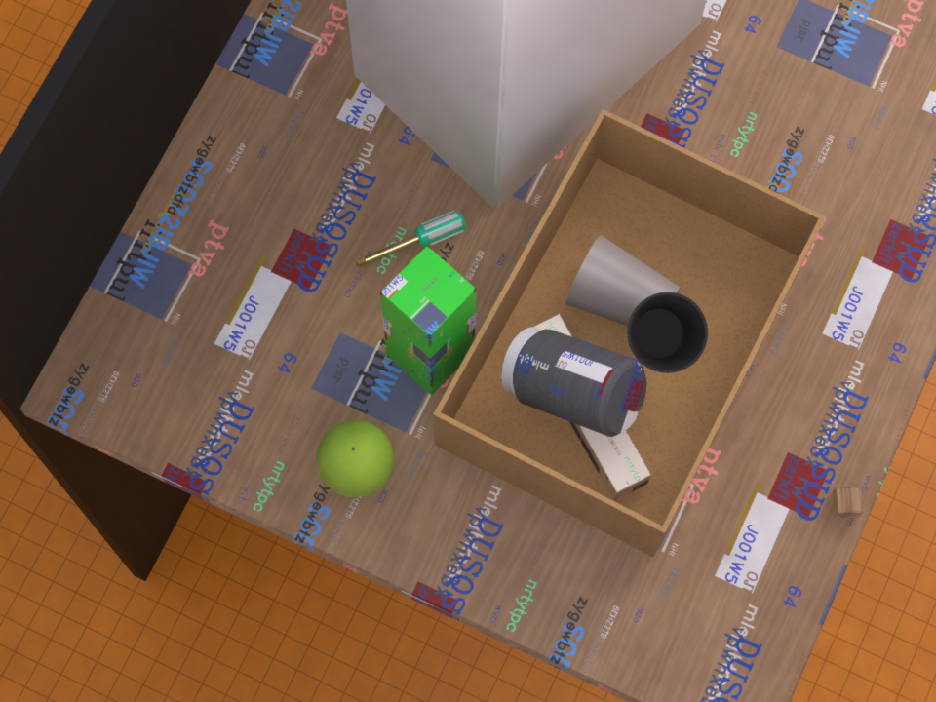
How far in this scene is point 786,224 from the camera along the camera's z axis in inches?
82.90

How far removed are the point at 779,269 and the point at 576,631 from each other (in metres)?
0.46

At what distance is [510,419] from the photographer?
2106mm

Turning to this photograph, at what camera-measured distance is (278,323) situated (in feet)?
7.02

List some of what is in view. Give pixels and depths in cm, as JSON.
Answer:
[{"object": "cup", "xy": [667, 332], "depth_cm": 206.2}, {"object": "block", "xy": [846, 502], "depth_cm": 205.7}]

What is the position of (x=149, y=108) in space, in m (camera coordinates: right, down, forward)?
(-0.337, -0.256, 2.087)

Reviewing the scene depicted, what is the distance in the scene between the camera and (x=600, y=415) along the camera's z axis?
1.96 meters

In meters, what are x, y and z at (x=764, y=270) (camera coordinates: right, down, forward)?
(0.325, -0.088, 2.159)

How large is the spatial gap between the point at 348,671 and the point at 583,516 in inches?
39.35

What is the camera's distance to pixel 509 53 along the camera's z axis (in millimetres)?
1819

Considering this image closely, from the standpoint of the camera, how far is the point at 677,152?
2.08m

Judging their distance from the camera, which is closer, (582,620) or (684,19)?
(582,620)

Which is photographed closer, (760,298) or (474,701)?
(760,298)

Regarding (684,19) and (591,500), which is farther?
(684,19)

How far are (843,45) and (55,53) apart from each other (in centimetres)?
151.1

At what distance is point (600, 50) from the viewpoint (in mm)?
2030

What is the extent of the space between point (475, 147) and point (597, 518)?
0.41 m

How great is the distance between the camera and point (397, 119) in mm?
2213
